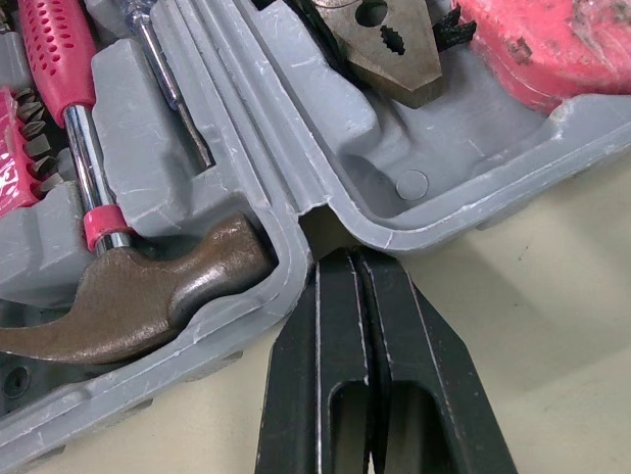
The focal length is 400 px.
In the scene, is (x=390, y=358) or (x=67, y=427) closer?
(x=390, y=358)

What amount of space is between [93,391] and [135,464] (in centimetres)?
2.4

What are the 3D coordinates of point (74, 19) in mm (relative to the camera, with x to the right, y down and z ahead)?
(-83, -75, 137)

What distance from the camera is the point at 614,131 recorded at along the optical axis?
79mm

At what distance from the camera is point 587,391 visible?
82mm

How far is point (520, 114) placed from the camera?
0.093 m

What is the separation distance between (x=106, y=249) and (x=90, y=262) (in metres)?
0.010

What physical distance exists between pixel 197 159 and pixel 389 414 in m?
0.082

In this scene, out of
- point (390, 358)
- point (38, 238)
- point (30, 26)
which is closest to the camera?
point (390, 358)

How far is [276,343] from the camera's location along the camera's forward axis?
66 mm

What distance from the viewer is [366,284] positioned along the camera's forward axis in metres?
0.082

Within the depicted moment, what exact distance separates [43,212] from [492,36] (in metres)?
0.126

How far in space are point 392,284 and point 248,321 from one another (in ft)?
0.101

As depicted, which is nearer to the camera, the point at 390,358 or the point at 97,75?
the point at 390,358

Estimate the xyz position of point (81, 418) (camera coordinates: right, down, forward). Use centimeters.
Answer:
(-5.3, 4.1, 9.0)

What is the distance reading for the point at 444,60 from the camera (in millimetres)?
102

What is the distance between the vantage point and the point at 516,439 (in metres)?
0.083

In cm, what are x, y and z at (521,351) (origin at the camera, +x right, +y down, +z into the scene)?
(4.4, 2.5, 8.7)

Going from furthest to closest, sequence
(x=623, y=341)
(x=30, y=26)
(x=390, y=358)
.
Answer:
1. (x=30, y=26)
2. (x=623, y=341)
3. (x=390, y=358)

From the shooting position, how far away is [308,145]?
0.096m

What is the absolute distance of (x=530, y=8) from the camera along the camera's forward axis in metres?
0.089

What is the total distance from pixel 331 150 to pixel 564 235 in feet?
0.183

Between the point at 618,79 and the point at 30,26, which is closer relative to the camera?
the point at 618,79
